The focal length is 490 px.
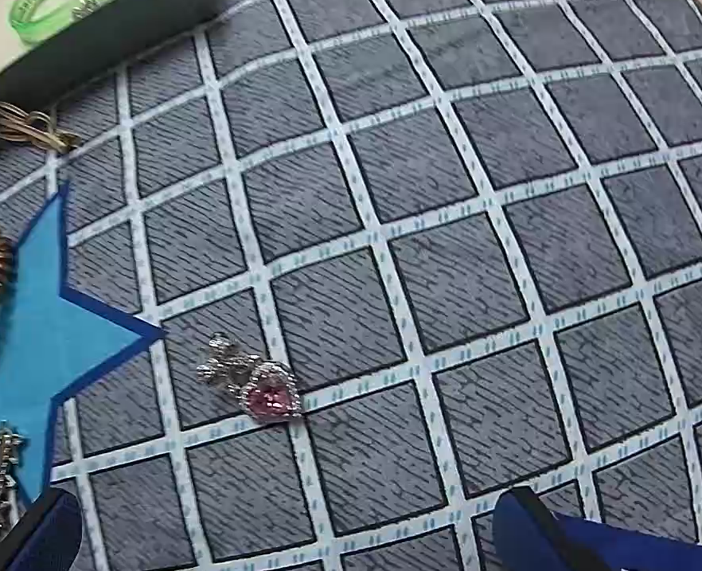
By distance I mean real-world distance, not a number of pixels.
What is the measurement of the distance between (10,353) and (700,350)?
249 millimetres

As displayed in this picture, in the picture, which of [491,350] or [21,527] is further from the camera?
[491,350]

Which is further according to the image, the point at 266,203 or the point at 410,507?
the point at 266,203

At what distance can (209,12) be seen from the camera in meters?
0.19

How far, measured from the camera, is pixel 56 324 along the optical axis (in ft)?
0.52

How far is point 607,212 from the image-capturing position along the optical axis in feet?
0.48

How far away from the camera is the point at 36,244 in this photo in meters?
0.17

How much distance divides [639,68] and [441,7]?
0.282 ft

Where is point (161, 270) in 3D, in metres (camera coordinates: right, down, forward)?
(-0.064, -0.006, 0.158)

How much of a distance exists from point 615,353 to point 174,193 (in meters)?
0.16

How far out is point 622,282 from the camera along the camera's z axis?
0.459 feet

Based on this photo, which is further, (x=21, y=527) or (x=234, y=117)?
(x=234, y=117)

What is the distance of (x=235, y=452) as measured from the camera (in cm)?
13.7

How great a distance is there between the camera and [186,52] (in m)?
0.19

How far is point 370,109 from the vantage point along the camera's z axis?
168 mm

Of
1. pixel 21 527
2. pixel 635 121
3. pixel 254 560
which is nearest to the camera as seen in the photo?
pixel 21 527

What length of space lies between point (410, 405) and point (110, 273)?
113mm

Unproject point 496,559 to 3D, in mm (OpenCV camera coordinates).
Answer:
(44, 75, 119)

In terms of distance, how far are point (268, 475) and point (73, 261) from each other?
0.11 m

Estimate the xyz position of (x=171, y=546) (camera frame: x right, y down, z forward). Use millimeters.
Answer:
(-55, 81, 129)

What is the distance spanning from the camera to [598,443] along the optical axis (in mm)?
126

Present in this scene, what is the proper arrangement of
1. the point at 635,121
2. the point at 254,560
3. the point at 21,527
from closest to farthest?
the point at 21,527
the point at 254,560
the point at 635,121
